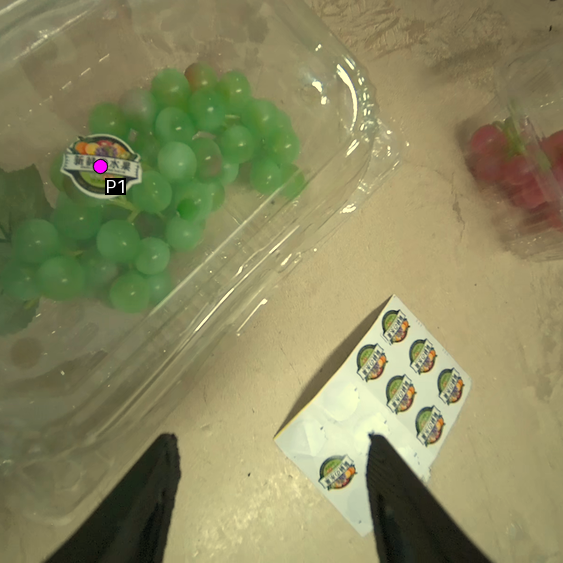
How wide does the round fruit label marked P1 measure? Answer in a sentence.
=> A gripper closing on the round fruit label marked P1 needs an opening of about 23 mm.
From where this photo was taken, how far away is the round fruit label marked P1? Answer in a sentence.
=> The camera sees the round fruit label marked P1 at a depth of 107 mm.
